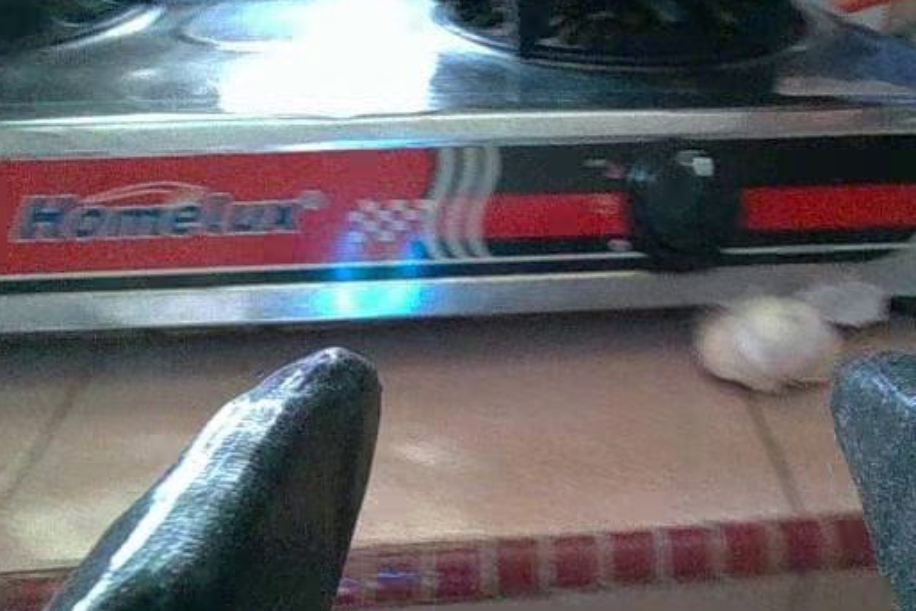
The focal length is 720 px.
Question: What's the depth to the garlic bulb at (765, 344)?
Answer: About 0.284 m.

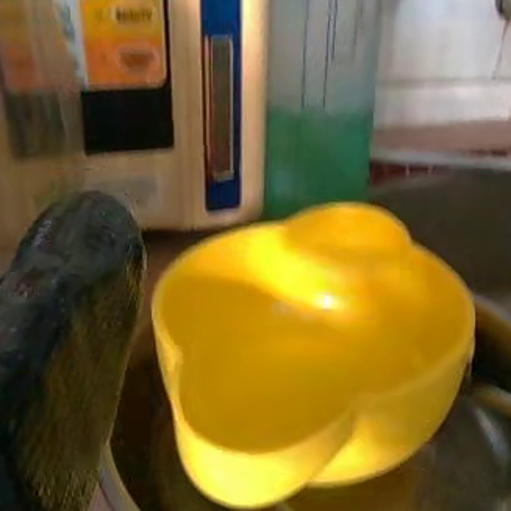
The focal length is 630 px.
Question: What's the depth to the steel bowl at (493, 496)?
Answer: About 0.204 m.

